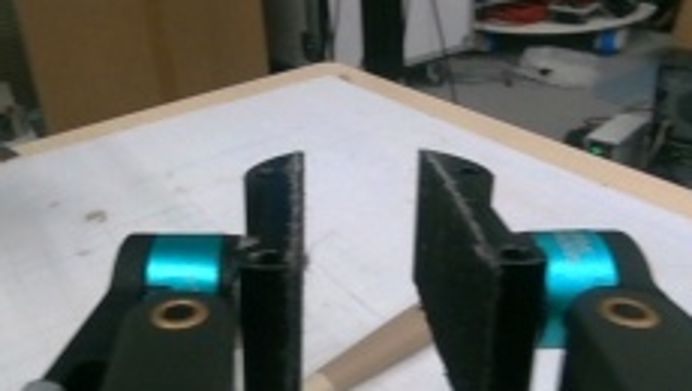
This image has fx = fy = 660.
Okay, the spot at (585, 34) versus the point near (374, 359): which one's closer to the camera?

The point near (374, 359).

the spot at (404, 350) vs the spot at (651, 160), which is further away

The spot at (651, 160).

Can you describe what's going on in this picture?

A black two-fingered gripper with shiny blue-green parts is held open over a white tabletop with a pale border. A tan, stick-like object lies on the table beyond the fingers. Behind the table is a cluttered room with a large brown panel or box and assorted equipment on the floor.

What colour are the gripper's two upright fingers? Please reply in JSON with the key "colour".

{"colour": "black"}

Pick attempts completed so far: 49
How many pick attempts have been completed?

49 pick attempts

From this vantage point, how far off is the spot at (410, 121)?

Looks like 65.3 centimetres.

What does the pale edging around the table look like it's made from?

It looks like light-coloured wood.

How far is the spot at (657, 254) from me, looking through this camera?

Depth: 43.0 centimetres.

